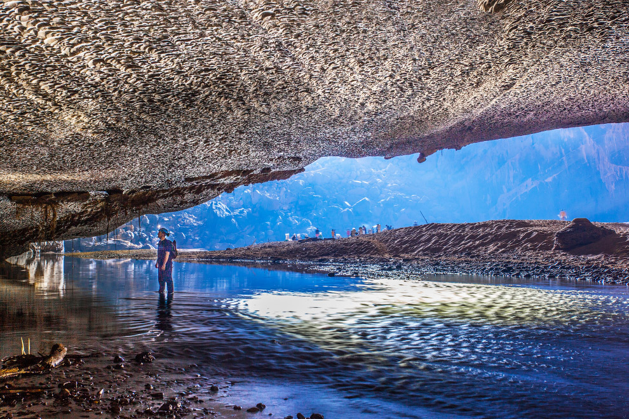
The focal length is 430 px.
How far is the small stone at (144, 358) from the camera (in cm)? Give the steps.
Edge pixels: (134, 359), (154, 356)
Real size ≈ 26.9 cm
Size in pixels = √((154 − 134)² + (359 − 356)²) = 20 px
Distance = focal length × real size / size in pixels = 430 × 26.9 / 20 = 578.4 cm
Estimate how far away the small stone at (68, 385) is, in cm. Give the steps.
Edge pixels: (59, 385), (78, 384)
Real size ≈ 20.5 cm
Size in pixels = √((78 − 59)² + (385 − 384)²) = 19 px
Distance = focal length × real size / size in pixels = 430 × 20.5 / 19 = 463.9 cm
